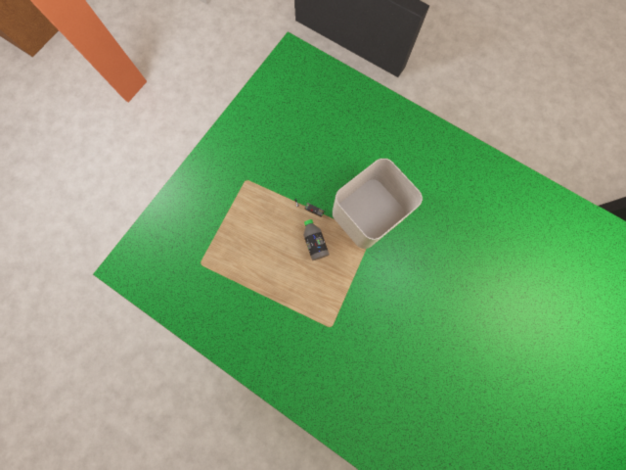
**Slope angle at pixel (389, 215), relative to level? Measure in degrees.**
about 0 degrees

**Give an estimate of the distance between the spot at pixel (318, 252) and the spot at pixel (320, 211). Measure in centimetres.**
about 15.0 cm

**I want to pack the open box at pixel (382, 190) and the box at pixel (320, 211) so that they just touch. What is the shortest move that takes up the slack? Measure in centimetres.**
about 3.0 cm

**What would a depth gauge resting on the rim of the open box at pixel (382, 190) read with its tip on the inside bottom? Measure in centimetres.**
about 16.6 cm

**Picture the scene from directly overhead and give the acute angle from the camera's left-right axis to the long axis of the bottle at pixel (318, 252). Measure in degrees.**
about 71 degrees

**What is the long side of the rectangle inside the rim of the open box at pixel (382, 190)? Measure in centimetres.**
about 21.2 cm

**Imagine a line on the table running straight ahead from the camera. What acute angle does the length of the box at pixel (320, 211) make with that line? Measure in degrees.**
about 64 degrees

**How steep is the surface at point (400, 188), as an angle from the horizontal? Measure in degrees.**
about 90 degrees

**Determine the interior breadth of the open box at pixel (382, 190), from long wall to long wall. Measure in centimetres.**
about 18.3 cm

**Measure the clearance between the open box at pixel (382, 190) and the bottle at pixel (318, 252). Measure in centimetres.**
about 6.6 cm

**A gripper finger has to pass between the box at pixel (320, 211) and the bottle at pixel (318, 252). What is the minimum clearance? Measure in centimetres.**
about 2.9 cm

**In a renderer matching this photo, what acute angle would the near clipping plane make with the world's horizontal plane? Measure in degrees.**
about 12 degrees

